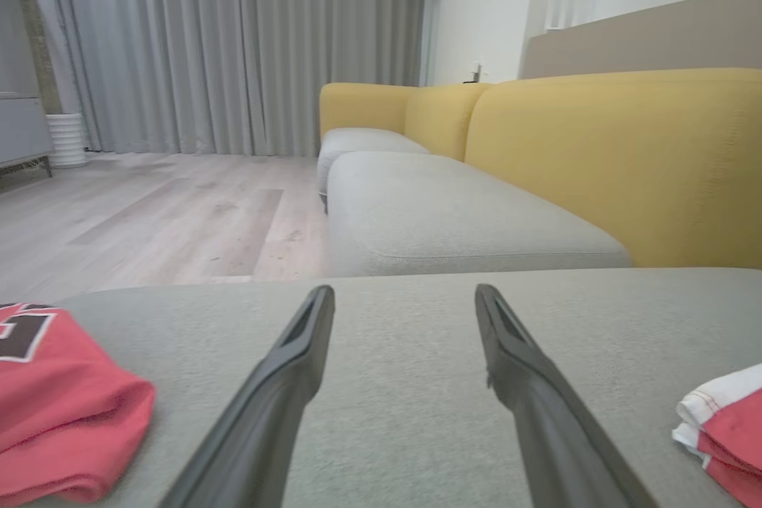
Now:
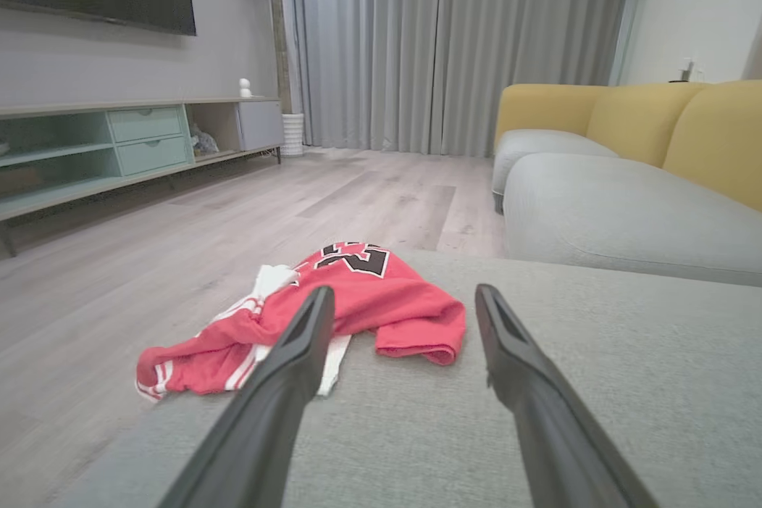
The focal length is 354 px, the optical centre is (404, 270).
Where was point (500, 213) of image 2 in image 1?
[327, 215]
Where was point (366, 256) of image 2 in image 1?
[5, 331]
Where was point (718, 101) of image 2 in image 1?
[498, 99]
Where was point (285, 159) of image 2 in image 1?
[60, 170]
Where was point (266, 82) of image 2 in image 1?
[19, 75]
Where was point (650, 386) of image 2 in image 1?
[394, 447]
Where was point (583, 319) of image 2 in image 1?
[336, 360]
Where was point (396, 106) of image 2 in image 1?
[206, 103]
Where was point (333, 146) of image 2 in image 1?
[131, 151]
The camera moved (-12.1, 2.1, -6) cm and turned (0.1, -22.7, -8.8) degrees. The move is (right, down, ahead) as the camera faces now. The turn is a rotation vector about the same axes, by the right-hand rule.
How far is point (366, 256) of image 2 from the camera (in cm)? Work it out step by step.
In image 1: (5, 331)
Lens distortion: too large to triangulate
Estimated depth: about 35.7 cm
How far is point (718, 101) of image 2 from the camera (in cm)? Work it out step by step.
In image 1: (498, 99)
Lens distortion: too large to triangulate
Estimated depth: about 113.2 cm
